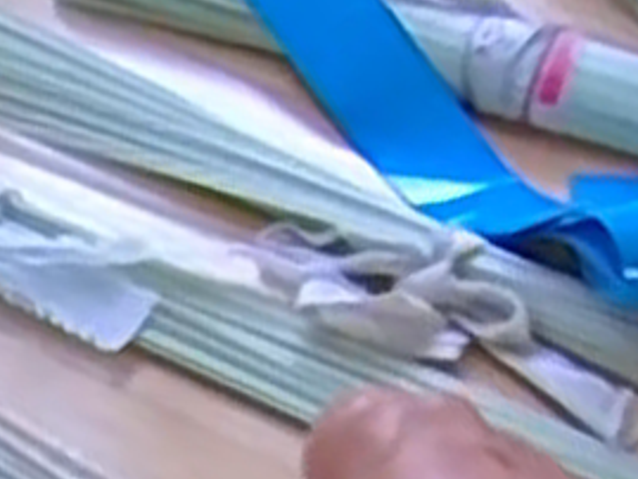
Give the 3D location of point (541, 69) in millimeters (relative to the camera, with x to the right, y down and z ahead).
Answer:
(80, -61, 674)

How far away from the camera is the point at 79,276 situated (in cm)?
62.1

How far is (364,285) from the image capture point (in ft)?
1.993

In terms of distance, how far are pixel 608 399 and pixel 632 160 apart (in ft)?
0.352

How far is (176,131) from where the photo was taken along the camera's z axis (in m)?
0.685

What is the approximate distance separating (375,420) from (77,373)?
149mm

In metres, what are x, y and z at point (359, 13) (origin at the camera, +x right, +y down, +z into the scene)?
(0.015, -0.084, 0.702)

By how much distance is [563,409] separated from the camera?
1.956ft

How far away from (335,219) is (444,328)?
0.059 metres

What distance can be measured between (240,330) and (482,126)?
5.37 inches

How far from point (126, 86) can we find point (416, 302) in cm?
15.9

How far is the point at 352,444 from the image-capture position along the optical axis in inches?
19.02

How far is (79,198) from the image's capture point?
2.152 ft

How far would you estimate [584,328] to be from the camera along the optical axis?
0.608m

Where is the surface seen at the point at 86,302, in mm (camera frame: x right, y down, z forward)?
(-76, 20, 614)

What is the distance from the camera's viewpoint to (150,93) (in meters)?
0.699

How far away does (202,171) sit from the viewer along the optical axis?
0.669m
